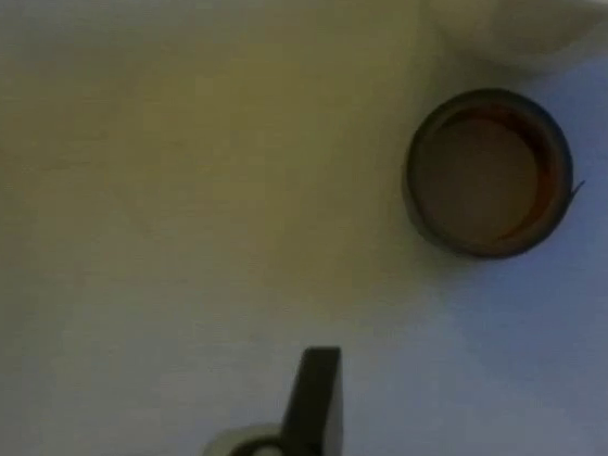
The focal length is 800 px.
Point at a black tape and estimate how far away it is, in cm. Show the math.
Location: (557, 169)
Endpoints: (479, 90), (497, 259)
Span in the image = √((497 − 479)² + (259 − 90)²) = 170 px
Real span ≈ 4.7 cm
Distance from the camera = focal length × real span / span in the image = 800 × 4.7 / 170 = 22.1 cm
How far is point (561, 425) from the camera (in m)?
0.25
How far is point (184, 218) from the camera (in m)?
0.24
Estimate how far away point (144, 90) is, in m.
0.24
